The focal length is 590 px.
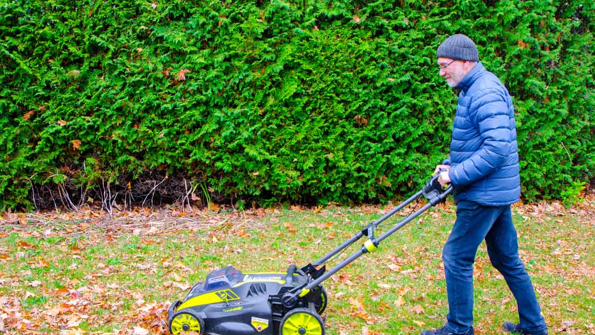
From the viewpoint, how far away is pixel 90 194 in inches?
315

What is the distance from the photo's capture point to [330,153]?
781cm

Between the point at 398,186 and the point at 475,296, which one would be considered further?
the point at 398,186

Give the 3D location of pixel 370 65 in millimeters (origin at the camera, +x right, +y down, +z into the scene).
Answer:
(927, -1306, 7590)

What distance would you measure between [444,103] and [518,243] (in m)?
2.11

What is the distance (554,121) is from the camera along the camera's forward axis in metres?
8.11

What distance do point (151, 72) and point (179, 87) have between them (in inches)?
15.6

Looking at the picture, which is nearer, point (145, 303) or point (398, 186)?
point (145, 303)

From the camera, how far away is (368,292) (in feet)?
18.0

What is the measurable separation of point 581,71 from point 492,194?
5078mm

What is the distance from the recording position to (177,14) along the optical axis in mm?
7350

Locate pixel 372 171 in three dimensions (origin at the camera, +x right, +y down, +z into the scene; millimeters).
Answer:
(996, 59, 7877)

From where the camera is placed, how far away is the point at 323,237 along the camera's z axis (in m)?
6.96

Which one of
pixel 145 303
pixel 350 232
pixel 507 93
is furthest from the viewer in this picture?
pixel 350 232

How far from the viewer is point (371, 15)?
7.68 metres

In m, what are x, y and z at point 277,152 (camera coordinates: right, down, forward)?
(-0.27, -0.20, 7.75)

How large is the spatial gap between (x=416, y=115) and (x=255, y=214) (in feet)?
8.32

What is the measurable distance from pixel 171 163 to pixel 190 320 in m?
3.68

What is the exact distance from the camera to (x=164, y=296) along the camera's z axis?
524 cm

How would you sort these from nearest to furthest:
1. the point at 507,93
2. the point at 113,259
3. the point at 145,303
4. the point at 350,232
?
the point at 507,93, the point at 145,303, the point at 113,259, the point at 350,232

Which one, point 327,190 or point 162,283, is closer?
point 162,283

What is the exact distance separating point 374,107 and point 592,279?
130 inches

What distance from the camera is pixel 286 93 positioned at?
752 cm
